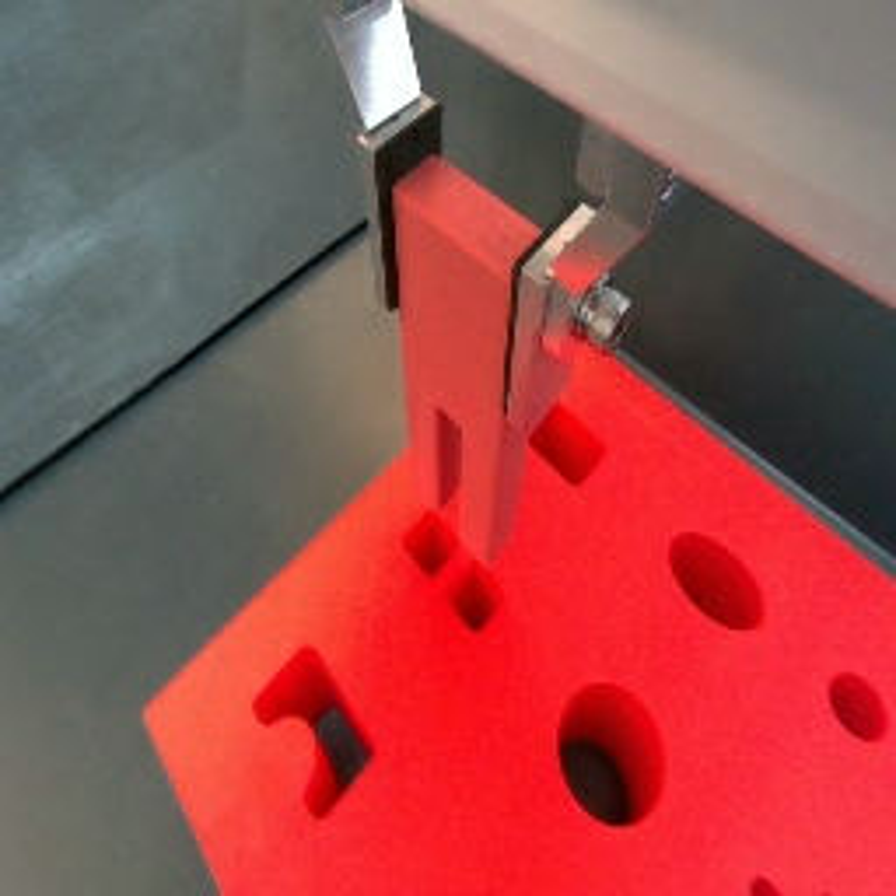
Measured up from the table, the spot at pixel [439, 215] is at seventeen centimetres.
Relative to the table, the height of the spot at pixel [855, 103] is twenty-one centimetres.
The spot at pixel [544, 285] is seventeen centimetres above the table.
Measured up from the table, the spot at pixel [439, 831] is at five centimetres.
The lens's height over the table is twenty-four centimetres.
